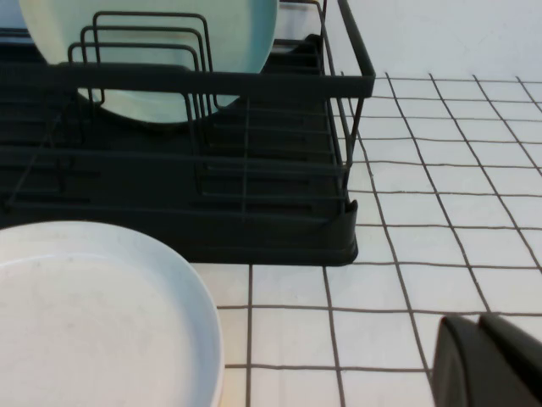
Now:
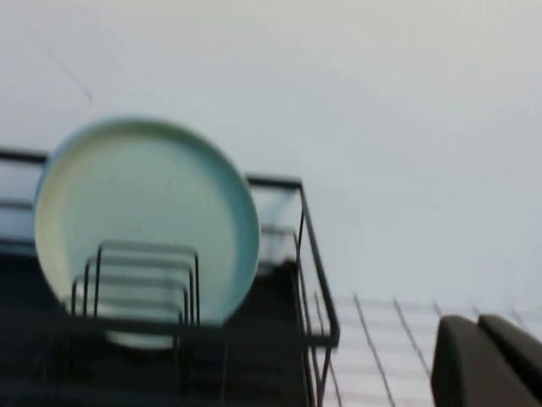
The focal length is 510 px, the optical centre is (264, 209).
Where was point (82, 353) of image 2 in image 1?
[98, 132]
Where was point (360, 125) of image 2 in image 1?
out of view
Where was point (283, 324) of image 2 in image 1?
[307, 98]
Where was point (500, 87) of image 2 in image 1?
out of view
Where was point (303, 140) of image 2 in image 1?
out of view
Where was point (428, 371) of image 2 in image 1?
[463, 137]
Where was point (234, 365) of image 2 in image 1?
[256, 138]
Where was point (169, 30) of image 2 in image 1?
out of view
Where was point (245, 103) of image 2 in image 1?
out of view
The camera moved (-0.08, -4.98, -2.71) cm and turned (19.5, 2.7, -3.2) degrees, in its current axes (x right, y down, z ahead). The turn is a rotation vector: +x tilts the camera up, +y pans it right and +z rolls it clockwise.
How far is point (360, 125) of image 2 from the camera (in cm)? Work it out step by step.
Same point in image 1: out of view, so can't triangulate
Estimated depth ≈ 53.5 cm
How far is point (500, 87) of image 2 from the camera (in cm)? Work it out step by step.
Same point in image 1: out of view, so can't triangulate
Estimated depth ≈ 52.3 cm
